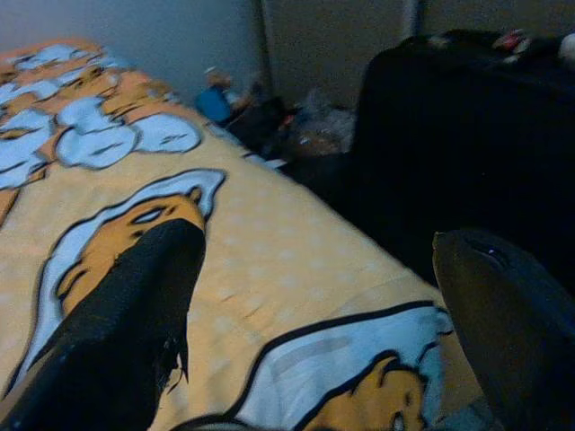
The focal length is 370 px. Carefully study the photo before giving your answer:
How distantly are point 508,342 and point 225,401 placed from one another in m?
0.199

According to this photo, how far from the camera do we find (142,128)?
0.495m

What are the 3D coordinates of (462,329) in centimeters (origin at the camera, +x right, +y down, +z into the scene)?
(4.1, 2.7, 8.7)

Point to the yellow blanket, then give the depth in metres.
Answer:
[288, 269], 0.284 metres

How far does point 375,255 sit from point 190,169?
0.722ft

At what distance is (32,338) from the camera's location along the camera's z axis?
0.261 metres

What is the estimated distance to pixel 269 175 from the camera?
392mm

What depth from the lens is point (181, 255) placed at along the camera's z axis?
0.280 feet

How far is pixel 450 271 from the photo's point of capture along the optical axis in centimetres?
9.4

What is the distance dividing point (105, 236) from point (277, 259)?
16.0 cm

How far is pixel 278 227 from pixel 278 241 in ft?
0.060

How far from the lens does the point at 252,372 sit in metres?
0.237

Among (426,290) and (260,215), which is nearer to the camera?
(426,290)

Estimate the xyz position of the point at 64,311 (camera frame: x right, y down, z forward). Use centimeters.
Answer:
(-16.8, 7.1, 27.2)

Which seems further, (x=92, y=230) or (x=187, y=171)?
(x=187, y=171)

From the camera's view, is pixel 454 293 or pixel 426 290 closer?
pixel 454 293

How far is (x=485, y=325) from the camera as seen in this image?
7.8 centimetres

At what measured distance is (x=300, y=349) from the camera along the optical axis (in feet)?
0.807
